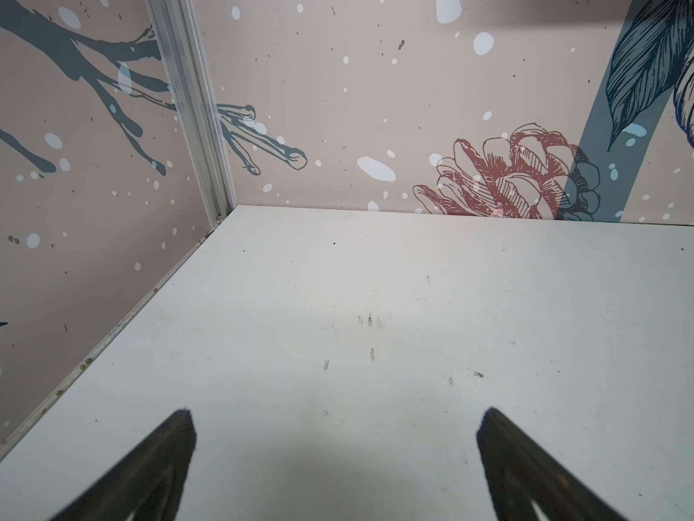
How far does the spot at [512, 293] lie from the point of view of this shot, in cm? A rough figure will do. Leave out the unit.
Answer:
31
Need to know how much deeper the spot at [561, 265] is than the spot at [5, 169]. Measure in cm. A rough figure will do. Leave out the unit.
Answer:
12
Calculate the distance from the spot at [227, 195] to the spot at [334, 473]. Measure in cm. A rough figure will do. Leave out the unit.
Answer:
45
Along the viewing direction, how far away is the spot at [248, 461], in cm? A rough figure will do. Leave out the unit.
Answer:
19
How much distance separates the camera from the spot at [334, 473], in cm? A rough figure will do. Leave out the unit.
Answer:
18
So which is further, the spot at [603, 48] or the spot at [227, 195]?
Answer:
spot at [227, 195]
